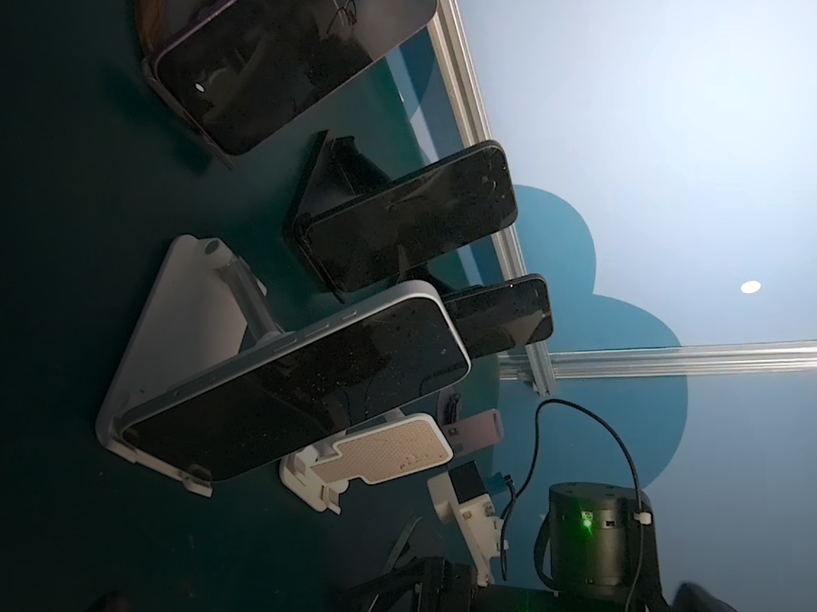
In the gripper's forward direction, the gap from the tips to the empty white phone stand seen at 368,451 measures 20 cm.
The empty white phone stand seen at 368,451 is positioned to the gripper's left.
